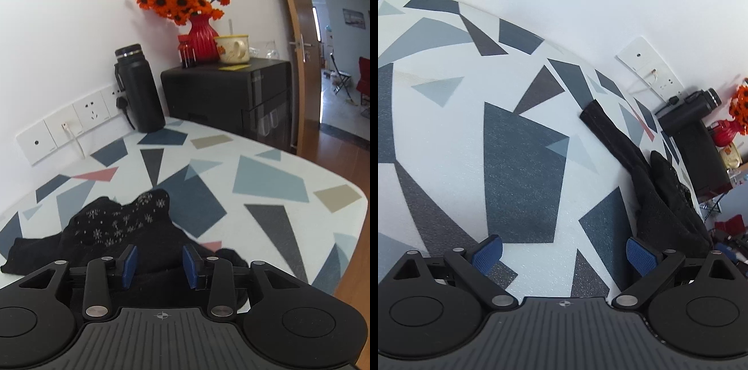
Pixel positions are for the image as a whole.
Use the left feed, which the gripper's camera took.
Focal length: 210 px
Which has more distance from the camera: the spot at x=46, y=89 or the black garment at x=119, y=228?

The spot at x=46, y=89

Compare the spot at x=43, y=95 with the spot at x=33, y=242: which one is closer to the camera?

The spot at x=33, y=242

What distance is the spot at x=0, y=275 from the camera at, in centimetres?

Roughly 25.9 cm

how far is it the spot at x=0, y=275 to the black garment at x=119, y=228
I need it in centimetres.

Roughly 27.9 cm

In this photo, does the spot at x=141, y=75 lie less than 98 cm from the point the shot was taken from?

Yes

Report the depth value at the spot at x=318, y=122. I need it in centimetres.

Roughly 179.3 cm

